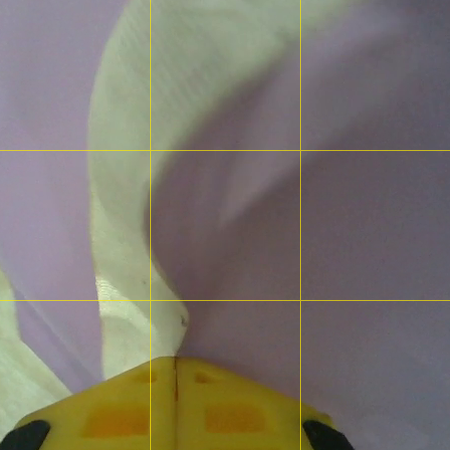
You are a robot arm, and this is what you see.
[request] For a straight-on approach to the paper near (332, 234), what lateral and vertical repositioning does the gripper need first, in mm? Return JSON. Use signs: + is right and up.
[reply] {"right_mm": 38, "up_mm": 30}
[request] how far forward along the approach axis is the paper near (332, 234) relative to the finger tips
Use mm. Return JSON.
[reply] {"result_mm": 15}
